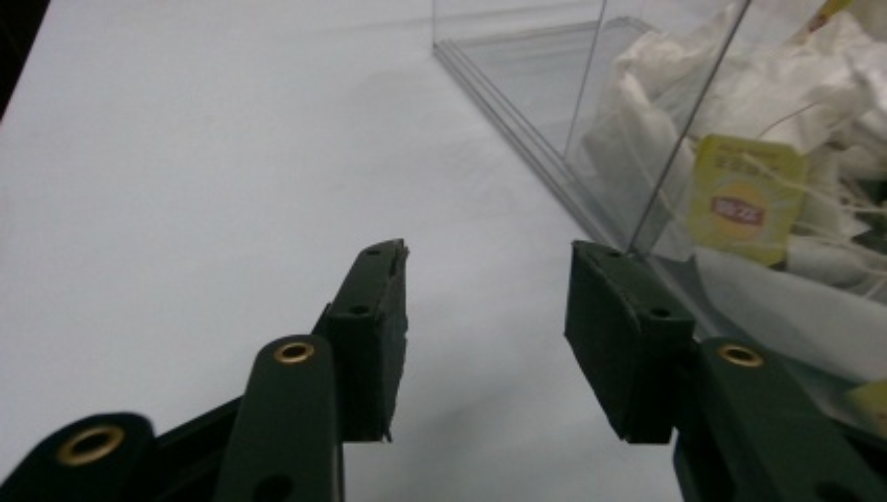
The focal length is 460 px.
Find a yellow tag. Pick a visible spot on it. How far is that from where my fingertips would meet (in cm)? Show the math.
Where the fingertips would meet: pixel (482, 281), depth ≈ 11.4 cm
Yellow tag: pixel (745, 197), depth ≈ 11.7 cm
Forward = object depth − fingertip depth = 11.7 − 11.4 = 0.3 cm
Right of the fingertips ≈ 6.9 cm
Down from the fingertips ≈ -2.1 cm
Total distance = √(forward² + right² + down²) = √(0.3² + 6.9² + (-2.1)²) = 7.2 cm
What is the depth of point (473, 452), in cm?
12.1
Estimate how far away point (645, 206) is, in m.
0.150
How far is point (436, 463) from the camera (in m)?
0.119
